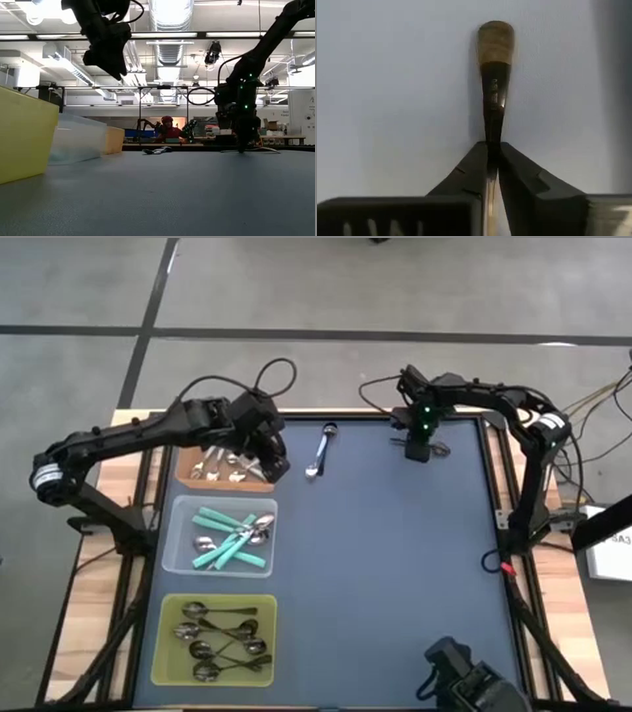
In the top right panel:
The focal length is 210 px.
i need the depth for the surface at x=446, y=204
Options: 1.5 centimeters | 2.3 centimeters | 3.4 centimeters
3.4 centimeters
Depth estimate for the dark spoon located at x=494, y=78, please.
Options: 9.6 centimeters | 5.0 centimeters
9.6 centimeters
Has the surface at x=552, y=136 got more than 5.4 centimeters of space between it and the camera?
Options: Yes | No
Yes
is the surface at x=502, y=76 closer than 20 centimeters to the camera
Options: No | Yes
Yes
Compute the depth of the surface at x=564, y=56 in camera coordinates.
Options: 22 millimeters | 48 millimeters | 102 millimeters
102 millimeters
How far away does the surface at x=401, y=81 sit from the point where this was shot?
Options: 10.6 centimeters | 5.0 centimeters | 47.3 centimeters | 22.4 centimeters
10.6 centimeters
